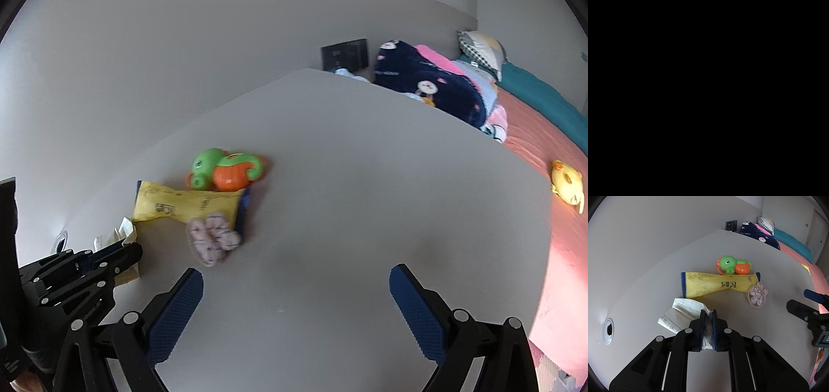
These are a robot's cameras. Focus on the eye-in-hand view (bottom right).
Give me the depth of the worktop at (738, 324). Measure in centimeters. 12.5
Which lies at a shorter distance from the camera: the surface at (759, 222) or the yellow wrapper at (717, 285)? yellow wrapper at (717, 285)
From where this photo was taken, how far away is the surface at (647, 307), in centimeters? 13.8
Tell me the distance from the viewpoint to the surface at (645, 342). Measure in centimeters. 10.2
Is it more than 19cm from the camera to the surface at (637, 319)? no
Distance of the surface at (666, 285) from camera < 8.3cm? no
